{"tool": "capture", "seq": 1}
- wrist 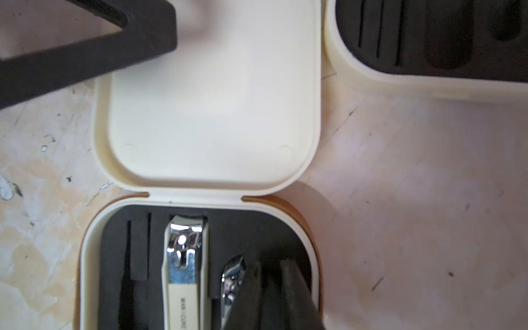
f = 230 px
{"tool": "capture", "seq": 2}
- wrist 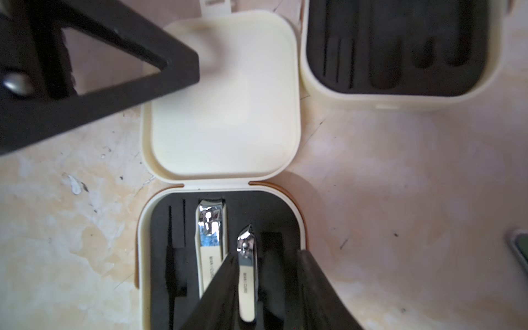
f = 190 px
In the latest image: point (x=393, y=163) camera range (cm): 12.2
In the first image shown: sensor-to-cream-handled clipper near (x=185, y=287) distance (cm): 10.2
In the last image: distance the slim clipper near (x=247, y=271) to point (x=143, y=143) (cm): 11.0
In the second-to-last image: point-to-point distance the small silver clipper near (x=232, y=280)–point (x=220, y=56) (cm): 9.5
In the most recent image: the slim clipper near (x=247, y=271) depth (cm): 11.7
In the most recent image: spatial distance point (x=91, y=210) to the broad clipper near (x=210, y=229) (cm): 10.4
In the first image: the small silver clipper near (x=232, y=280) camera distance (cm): 10.2
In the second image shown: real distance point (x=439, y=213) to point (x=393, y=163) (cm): 4.0
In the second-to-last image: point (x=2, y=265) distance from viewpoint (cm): 13.3
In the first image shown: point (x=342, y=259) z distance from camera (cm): 11.2
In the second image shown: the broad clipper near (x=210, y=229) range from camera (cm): 12.0
